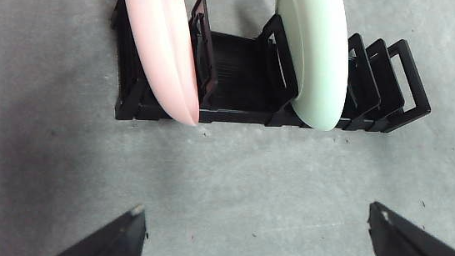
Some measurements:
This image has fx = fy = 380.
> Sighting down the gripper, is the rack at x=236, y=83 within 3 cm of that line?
no
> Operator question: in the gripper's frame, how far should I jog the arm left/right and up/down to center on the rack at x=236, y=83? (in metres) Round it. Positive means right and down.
(-0.03, 0.04)
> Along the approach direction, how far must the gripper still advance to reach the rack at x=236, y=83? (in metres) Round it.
0.34
